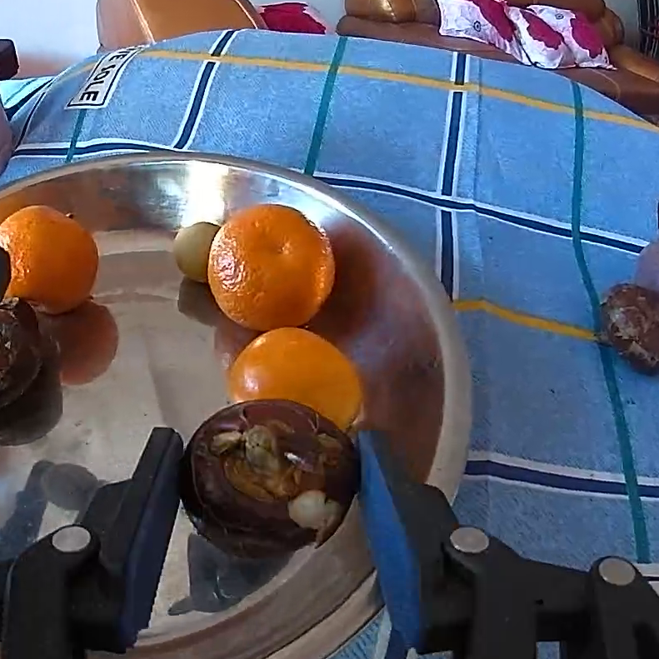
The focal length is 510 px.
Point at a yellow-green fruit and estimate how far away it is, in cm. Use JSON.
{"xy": [192, 245], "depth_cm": 21.2}
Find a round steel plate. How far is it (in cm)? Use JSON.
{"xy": [233, 629], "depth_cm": 11.2}
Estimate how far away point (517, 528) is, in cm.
13.2
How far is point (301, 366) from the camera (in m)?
0.148
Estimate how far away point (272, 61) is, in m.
0.299
